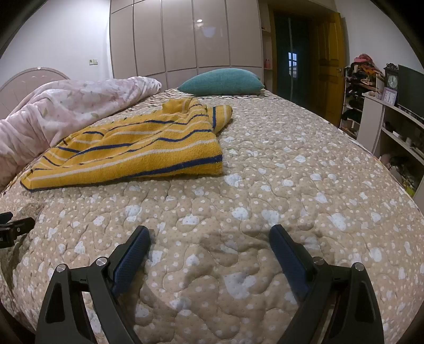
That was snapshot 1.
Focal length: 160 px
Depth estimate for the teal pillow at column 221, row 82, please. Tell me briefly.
I'd estimate 646 mm.
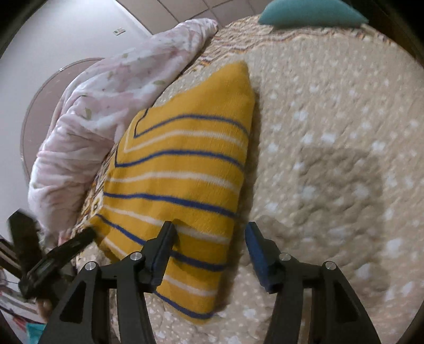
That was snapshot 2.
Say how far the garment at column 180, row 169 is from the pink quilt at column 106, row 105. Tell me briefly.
435 mm
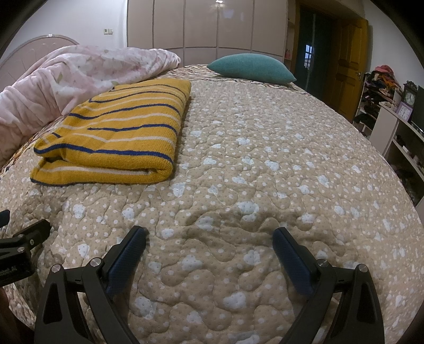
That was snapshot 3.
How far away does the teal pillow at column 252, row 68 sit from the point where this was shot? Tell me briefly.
Around 579 mm.
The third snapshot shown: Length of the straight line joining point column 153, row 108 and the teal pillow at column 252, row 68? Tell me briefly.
roughly 639 mm
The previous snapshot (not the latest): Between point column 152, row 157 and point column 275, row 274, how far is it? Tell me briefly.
Somewhere around 146 mm.
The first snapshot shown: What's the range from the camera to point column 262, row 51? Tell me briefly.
I'd estimate 1483 mm.
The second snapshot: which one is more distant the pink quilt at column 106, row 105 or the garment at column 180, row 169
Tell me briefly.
The pink quilt is the more distant one.
